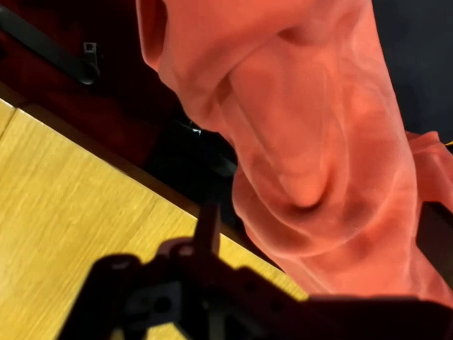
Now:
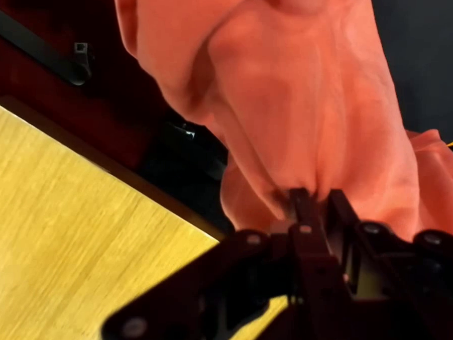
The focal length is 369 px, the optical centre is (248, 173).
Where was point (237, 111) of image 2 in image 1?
[254, 131]
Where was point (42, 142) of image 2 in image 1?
[67, 148]
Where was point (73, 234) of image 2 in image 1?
[94, 232]
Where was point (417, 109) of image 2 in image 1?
[419, 109]
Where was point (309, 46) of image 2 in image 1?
[317, 73]
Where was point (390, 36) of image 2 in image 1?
[393, 39]
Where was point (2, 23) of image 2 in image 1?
[13, 24]
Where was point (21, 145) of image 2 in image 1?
[48, 151]
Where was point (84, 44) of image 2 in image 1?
[93, 44]
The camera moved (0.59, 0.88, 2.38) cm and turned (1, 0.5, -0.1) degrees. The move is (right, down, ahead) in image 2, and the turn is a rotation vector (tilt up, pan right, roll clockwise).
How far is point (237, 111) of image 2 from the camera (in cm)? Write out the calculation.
Same point in image 1: (254, 131)
Lens distortion: small
With the camera's turn undone = (254, 131) rotated by (-1, -0.5, 0.1) degrees = (251, 138)
Disparity in y = 138 - 111 = 27 px
Pixels from centre = 138 - 173 = -35 px
Depth = (focal length * move down - pixels from centre * move ahead) / disparity = (369 * 0.88 - (-35) * 2.38) / 27 = (324.72 - (-83.3)) / 27 = 408.02 / 27 = 15.1 cm
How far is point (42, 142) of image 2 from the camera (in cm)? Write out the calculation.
Same point in image 1: (67, 148)
Lens distortion: small
With the camera's turn undone = (67, 148) rotated by (-1, -0.5, 0.1) degrees = (63, 154)
Disparity in x = 63 - 42 = 21 px
Pixels from centre = 63 - 248 = -185 px
Depth = (focal length * move right - pixels from centre * move ahead) / disparity = (369 * 0.59 - (-185) * 2.38) / 21 = (217.71 - (-440.3)) / 21 = 658.01 / 21 = 31.3 cm
